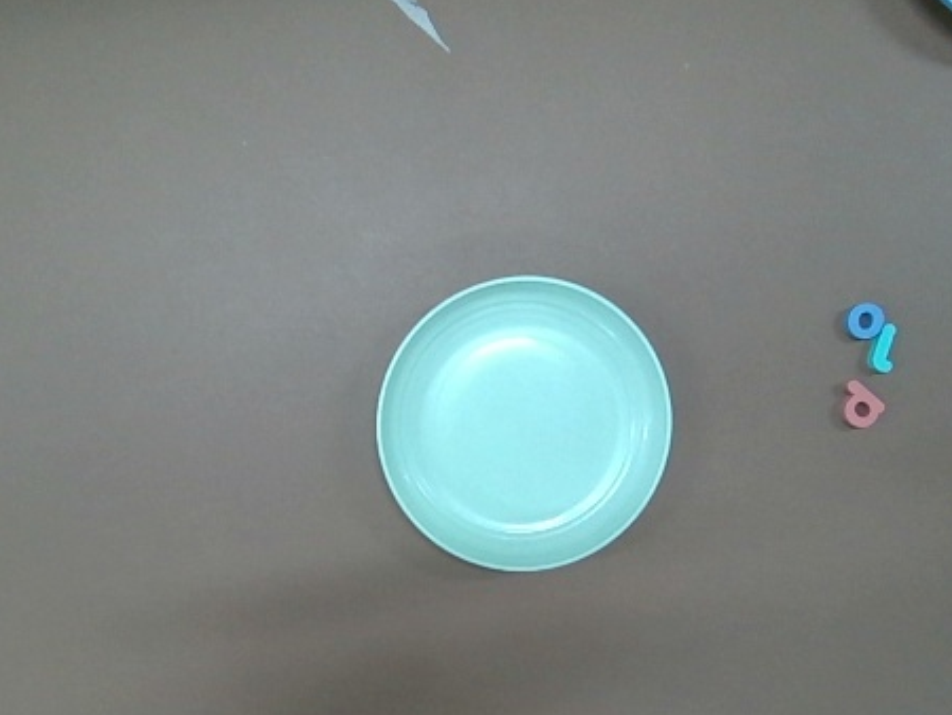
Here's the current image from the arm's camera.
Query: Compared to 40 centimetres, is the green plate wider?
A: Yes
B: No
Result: B
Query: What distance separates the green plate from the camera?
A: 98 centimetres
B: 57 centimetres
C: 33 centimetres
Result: B
